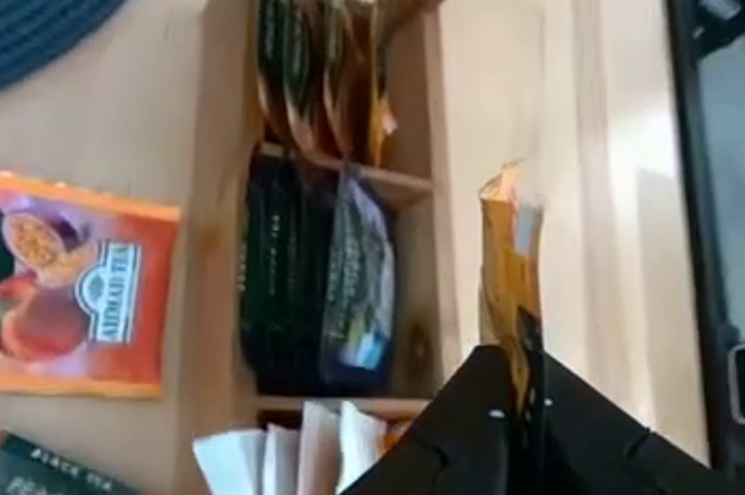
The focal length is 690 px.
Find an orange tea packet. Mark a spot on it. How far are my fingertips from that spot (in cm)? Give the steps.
Where the fingertips would meet: at (504, 366), depth ≈ 11.0 cm
Orange tea packet: at (18, 295), depth ≈ 20.2 cm
Forward = object depth − fingertip depth = 20.2 − 11.0 = 9.2 cm
Right of the fingertips ≈ -13.4 cm
Down from the fingertips ≈ -0.4 cm
Total distance = √(forward² + right² + down²) = √(9.2² + (-13.4)² + (-0.4)²) = 16.3 cm
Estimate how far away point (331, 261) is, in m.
0.21
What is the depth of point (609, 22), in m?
0.43
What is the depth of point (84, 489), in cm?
20.0
